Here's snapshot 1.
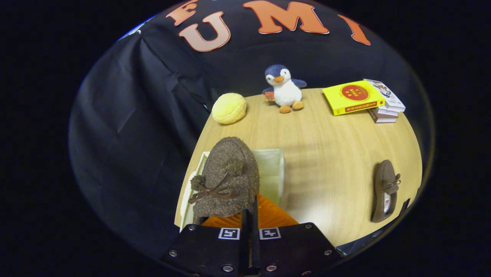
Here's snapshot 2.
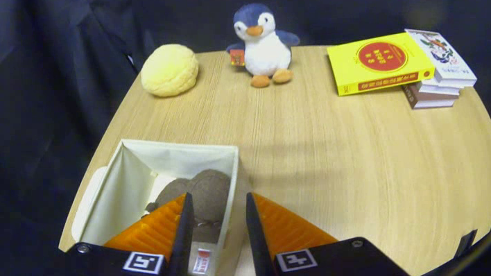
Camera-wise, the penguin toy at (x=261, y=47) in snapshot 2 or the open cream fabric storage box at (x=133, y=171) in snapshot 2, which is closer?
open cream fabric storage box
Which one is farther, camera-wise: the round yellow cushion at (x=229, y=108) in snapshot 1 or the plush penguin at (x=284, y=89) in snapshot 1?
round yellow cushion
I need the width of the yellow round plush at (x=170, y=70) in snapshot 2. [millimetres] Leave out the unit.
160
